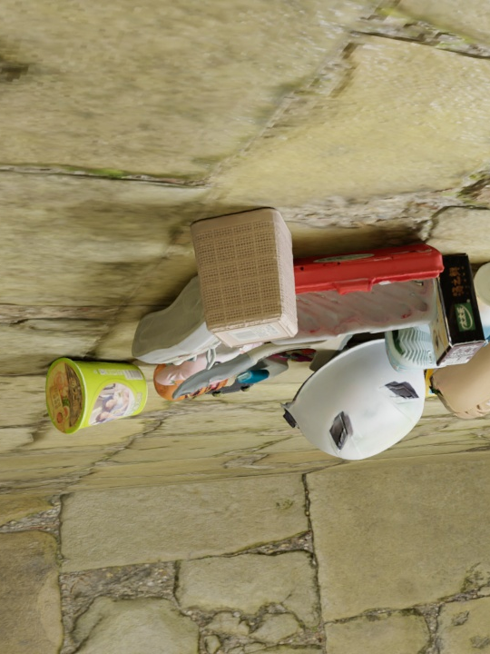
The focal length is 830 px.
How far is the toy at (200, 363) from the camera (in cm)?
119.0
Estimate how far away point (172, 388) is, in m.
1.29
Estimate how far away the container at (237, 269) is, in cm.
82.7
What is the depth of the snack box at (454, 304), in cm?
101.8
